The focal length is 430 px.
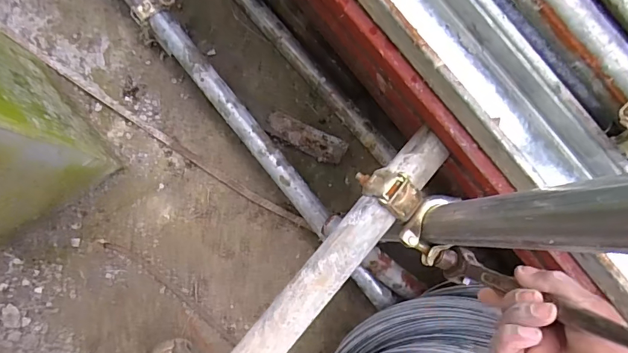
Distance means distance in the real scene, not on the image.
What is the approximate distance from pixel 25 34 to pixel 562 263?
42.63 inches

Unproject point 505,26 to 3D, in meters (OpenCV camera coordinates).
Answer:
(0.191, -0.150, 0.430)

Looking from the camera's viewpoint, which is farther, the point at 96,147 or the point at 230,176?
the point at 230,176

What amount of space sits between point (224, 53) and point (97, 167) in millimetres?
372

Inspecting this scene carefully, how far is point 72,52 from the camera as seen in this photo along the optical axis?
941 millimetres

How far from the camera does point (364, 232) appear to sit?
0.488m

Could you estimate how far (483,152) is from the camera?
0.458 m

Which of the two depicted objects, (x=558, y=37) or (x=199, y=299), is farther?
(x=199, y=299)

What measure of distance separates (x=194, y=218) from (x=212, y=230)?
4.7 cm

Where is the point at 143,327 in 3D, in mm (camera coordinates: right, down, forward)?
(-365, 322, 920)

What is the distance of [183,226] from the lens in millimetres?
936

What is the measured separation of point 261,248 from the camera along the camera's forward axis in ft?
3.115

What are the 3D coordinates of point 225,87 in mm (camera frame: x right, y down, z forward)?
(-177, -177, 855)

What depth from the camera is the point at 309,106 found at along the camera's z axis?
97.5 cm

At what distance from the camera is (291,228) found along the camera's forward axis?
95.4cm

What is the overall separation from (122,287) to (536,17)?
0.894 m

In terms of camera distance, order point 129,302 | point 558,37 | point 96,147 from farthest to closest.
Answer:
point 129,302, point 96,147, point 558,37

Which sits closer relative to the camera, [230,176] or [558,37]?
[558,37]

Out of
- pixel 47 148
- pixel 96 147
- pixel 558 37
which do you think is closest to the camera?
pixel 558 37

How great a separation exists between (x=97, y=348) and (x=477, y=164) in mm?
857

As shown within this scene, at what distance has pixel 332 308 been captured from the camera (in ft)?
3.165

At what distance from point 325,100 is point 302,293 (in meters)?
0.567

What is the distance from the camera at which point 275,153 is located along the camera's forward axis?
0.854m
